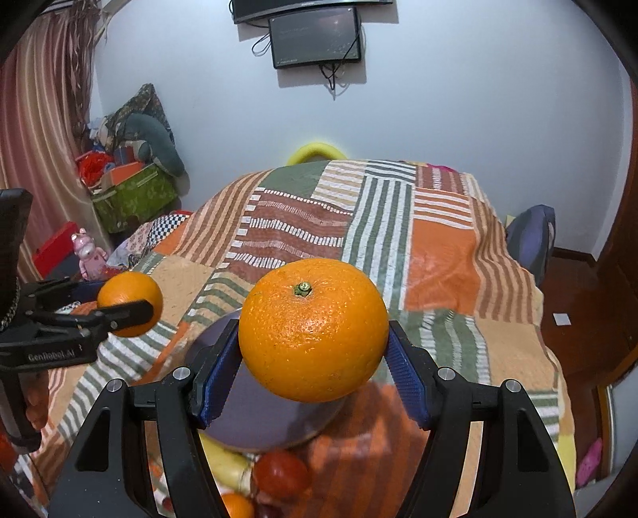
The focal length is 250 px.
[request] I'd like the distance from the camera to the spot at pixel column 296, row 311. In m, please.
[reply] 0.088
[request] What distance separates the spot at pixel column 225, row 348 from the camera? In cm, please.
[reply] 8.8
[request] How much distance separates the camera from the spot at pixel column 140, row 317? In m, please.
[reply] 0.148
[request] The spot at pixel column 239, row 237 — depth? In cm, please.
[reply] 42.5
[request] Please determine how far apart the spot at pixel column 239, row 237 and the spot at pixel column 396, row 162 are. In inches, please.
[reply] 15.1
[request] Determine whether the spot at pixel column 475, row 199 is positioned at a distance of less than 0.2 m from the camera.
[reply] no
